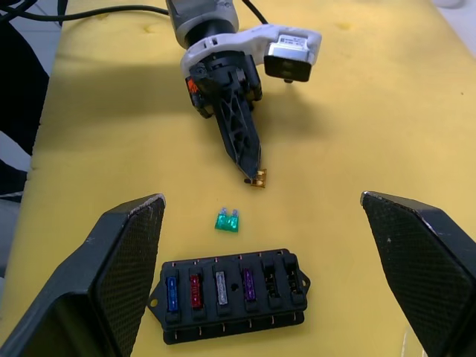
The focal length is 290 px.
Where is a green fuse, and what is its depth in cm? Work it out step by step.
Location: (228, 222)
Opposite edges: (217, 218), (238, 221)
Span in pixels = √((238 − 217)² + (221 − 218)²) = 21 px
Physical span ≈ 1.7 cm
Depth = focal length × physical span / span in pixels = 290 × 1.7 / 21 = 23.5 cm
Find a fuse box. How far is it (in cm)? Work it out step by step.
Location: (231, 295)
Opposite edges: (223, 256), (235, 333)
Span in pixels = √((235 − 223)² + (333 − 256)²) = 78 px
Physical span ≈ 4.9 cm
Depth = focal length × physical span / span in pixels = 290 × 4.9 / 78 = 18.2 cm
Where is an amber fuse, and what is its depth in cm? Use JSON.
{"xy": [259, 181], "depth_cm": 25.0}
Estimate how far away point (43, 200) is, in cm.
22.3
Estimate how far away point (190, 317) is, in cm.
17.2
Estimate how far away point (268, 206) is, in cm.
24.5
